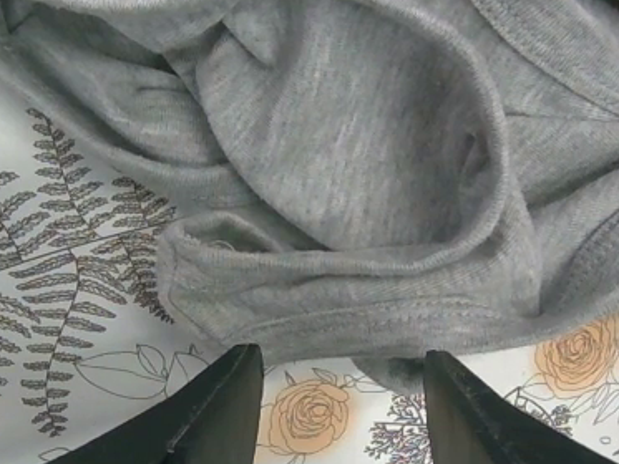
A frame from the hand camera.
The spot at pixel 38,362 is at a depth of 17.9 cm.
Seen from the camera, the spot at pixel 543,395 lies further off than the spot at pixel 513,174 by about 8.8 cm.
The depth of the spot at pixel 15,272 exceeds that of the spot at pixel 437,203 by 2.4 cm.
